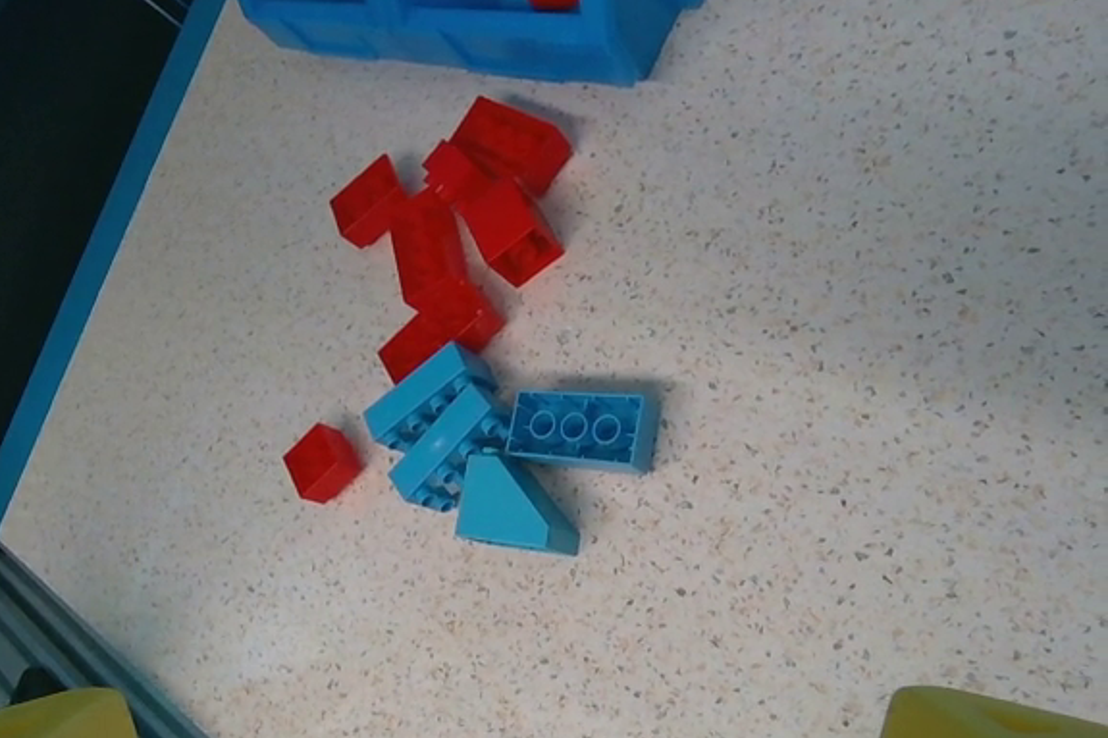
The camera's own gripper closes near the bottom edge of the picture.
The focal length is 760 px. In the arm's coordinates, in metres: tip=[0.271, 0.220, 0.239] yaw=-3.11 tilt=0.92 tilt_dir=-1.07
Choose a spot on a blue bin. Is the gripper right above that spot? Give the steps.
Blue bin: at (476, 24)
Spot straight below the gripper: (819, 708)
Gap right in the image ≈ -0.109 m
Gap up in the image ≈ 0.334 m
Image right, in the arm's axes = (cos(yaw), sin(yaw)) = (cos(-3.11), sin(-3.11)) = (-1.000, -0.032)
Image up, in the arm's axes = (-sin(yaw), cos(yaw)) = (0.032, -1.000)
Move = gap right × image right + gap up × image up = -0.109 × (-1.000, -0.032) + 0.334 × (0.032, -1.000) = (0.120, -0.331) m
New position = tip + move = (0.271, 0.220) + (0.120, -0.331) = (0.391, -0.111) m
Length of the move = √(0.120² + (-0.331)²) = 0.352 m
Lined up (within 0.02 m)? 0.352 ≥ 0.02, so no
